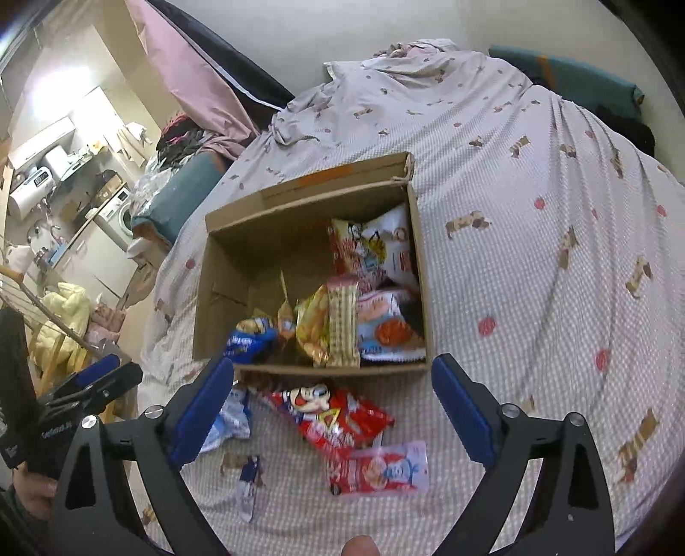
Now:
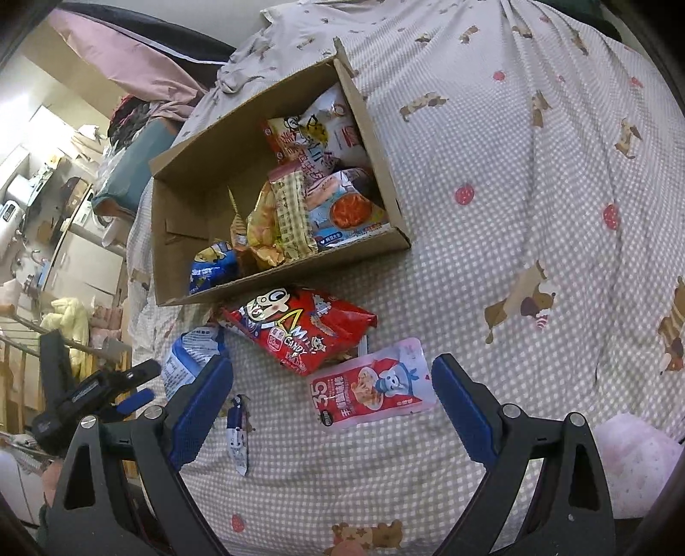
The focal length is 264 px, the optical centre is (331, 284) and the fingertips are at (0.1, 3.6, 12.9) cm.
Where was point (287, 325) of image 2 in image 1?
[327, 421]
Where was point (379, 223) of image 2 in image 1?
[414, 347]
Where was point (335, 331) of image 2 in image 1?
[360, 427]
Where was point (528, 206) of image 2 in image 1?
[536, 345]
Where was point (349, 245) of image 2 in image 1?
[387, 364]
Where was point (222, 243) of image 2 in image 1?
[264, 318]
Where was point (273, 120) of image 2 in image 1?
[337, 221]
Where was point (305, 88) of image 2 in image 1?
[374, 201]
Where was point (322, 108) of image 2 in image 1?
[386, 228]
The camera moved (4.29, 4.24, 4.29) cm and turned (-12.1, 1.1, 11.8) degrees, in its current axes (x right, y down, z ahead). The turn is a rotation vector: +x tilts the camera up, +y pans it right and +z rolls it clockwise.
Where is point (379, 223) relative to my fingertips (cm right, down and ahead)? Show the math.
Same point in image 1: (414, 347)
Lens distortion: too large to triangulate
Depth by eye: about 20.9 cm
Right of the camera = (x - centre x) * depth / focal length = (379 - 331) * 20.9 / 264 = 3.8 cm
Down from the camera = (y - centre y) * depth / focal length = (223 - 284) * 20.9 / 264 = -4.8 cm
Offset = (right, down, depth) - fingertips = (3.8, -4.8, 20.9) - (0.1, 3.6, 12.9) = (3.7, -8.4, 8.0) cm
Would closing now pinch that exact spot? no
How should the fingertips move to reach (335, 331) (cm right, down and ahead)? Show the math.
Same point in image 1: (360, 427)
Lens distortion: too large to triangulate
Depth by eye: about 20.5 cm
Right of the camera = (x - centre x) * depth / focal length = (335 - 331) * 20.5 / 264 = 0.3 cm
Down from the camera = (y - centre y) * depth / focal length = (331 - 284) * 20.5 / 264 = 3.6 cm
Offset = (right, down, depth) - fingertips = (0.3, 3.6, 20.5) - (0.1, 3.6, 12.9) = (0.2, 0.0, 7.6) cm
Would closing now pinch that exact spot? no
